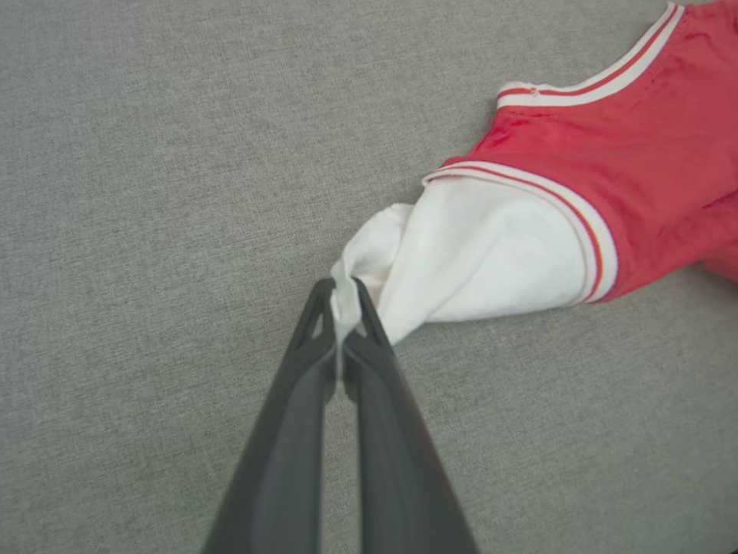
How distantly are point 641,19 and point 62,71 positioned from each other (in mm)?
351

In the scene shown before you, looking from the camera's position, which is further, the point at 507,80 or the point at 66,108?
the point at 507,80

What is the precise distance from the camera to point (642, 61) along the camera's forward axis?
23.2cm

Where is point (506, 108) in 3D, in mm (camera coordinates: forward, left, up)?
(202, -72, 89)

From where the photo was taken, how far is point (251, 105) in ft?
0.584

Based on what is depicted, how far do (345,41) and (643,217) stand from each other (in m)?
0.173

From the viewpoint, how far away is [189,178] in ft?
0.537

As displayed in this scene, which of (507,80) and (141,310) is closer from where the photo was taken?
(141,310)

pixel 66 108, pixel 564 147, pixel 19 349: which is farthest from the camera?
pixel 564 147

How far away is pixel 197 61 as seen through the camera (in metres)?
0.178

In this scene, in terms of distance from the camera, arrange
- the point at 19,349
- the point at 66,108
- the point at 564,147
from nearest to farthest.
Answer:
the point at 19,349 < the point at 66,108 < the point at 564,147

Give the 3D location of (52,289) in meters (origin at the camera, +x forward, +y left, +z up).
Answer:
(0.142, 0.133, -0.006)

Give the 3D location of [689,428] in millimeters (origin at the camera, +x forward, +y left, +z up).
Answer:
(203, -161, -76)

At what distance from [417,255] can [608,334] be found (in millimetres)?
116

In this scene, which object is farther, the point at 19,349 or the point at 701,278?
the point at 701,278

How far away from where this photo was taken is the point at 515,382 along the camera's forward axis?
0.184 m

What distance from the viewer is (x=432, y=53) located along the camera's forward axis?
0.684 ft

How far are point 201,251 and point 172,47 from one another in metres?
0.112

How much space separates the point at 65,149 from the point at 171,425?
0.440 ft

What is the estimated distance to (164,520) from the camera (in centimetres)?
13.9

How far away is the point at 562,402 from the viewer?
7.37 inches

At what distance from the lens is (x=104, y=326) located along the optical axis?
0.145 m

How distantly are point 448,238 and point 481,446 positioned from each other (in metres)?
0.094
